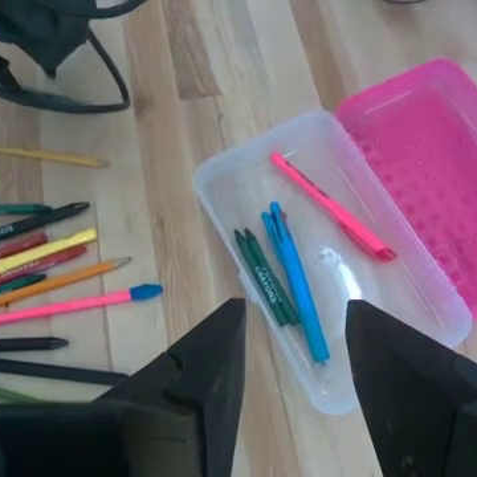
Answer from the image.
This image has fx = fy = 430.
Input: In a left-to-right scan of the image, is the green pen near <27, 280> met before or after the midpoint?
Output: before
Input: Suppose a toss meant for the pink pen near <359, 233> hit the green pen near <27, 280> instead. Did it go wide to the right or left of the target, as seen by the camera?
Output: left
